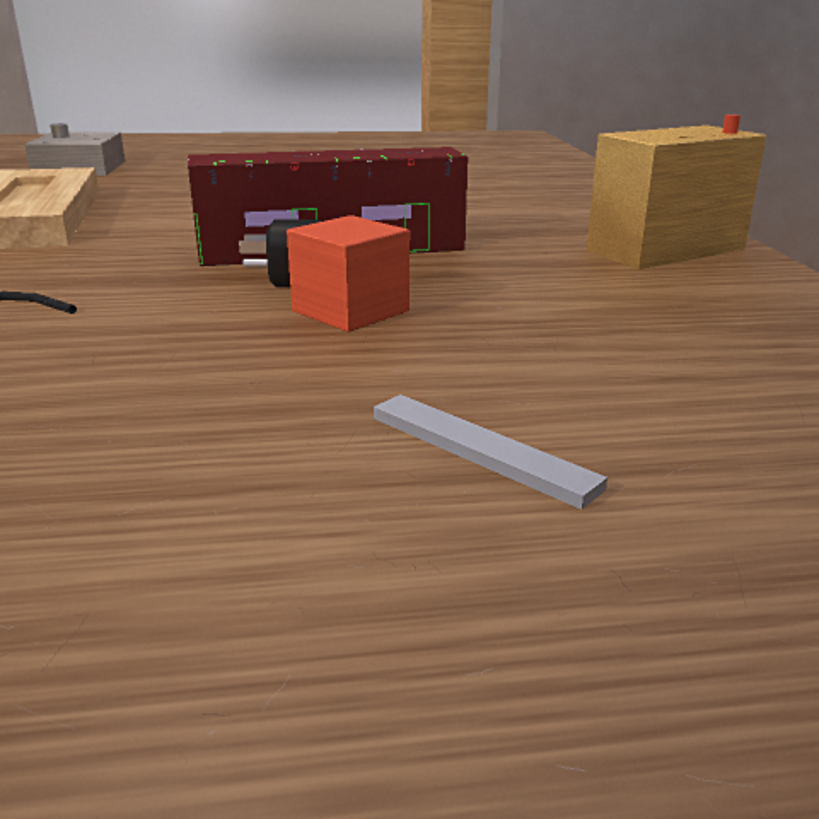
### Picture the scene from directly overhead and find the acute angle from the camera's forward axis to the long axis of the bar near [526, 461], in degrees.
48

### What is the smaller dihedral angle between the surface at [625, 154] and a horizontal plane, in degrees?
90

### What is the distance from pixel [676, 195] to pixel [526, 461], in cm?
27.2

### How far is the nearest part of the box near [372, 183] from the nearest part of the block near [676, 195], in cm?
7.8

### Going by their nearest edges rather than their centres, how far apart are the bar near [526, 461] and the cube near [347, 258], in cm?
8.1

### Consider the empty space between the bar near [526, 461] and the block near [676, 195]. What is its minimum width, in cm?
22.9

